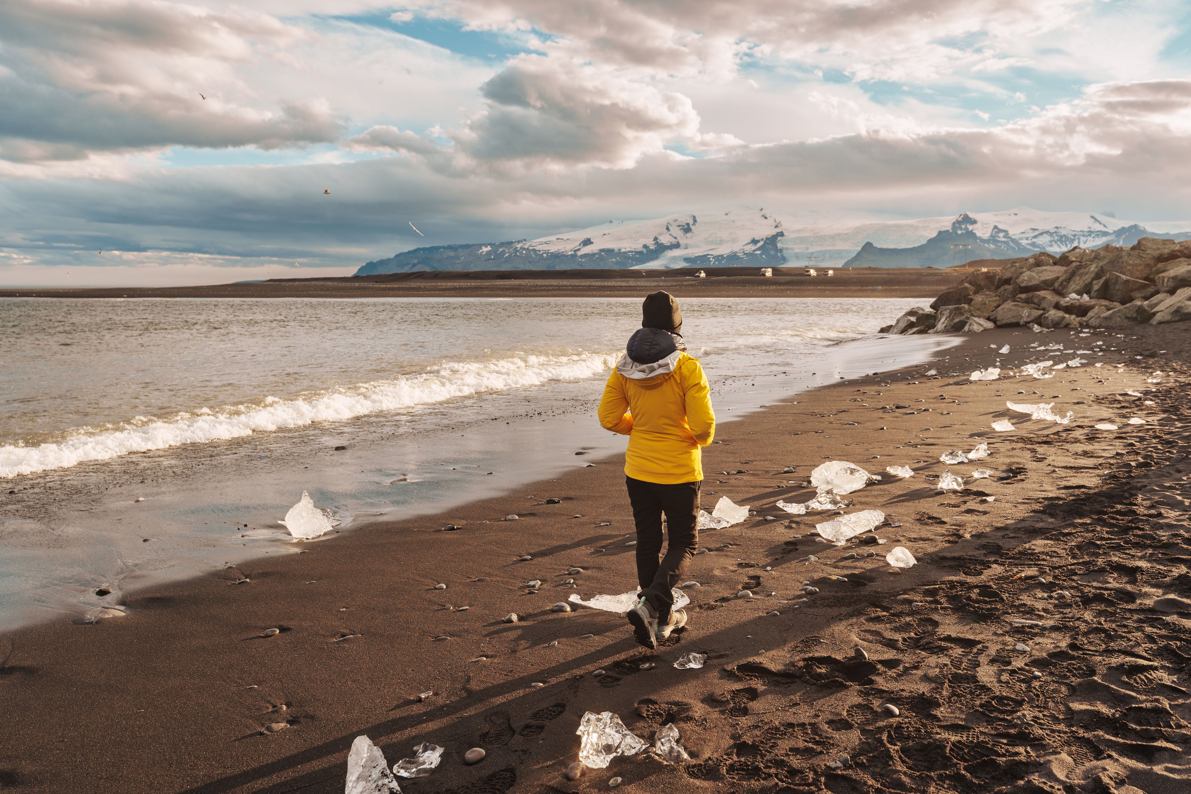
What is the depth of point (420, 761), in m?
3.461
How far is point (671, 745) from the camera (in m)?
3.514
